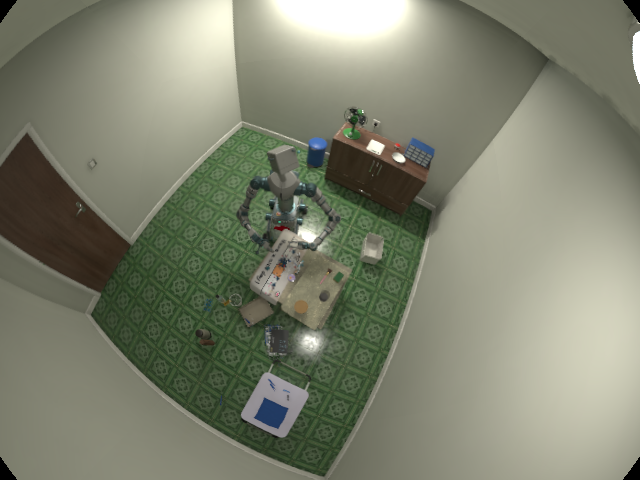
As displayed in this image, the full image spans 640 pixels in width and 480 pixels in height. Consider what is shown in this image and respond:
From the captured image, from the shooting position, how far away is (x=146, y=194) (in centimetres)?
226.7

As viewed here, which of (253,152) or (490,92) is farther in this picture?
(253,152)

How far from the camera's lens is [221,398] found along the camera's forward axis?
177.9cm

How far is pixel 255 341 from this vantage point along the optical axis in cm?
210.8

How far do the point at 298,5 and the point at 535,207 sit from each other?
9.056 ft

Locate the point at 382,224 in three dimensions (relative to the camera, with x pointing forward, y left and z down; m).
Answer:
(2.907, -0.801, -0.199)

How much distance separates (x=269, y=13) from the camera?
1.676m

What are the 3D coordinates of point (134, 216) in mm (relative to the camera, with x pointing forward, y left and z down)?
(2208, 2268, -287)

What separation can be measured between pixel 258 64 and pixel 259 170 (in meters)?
1.491

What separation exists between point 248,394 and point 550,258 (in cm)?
257.6

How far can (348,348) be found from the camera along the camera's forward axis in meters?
2.191

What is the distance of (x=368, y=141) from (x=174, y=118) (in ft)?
7.601

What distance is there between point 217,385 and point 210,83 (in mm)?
3495

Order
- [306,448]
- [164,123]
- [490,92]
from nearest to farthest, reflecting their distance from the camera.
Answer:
[490,92] → [306,448] → [164,123]

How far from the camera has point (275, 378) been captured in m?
1.756

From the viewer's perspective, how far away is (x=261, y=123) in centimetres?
325.5

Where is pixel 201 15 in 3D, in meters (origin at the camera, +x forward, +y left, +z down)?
(1.430, 1.280, -2.425)

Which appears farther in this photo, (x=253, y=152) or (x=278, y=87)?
(x=253, y=152)

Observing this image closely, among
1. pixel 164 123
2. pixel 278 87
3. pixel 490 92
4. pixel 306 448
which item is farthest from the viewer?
pixel 278 87

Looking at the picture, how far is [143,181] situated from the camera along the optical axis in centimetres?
213.1

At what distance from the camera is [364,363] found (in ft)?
7.004

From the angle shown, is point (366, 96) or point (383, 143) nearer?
point (366, 96)

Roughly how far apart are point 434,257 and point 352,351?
1346mm
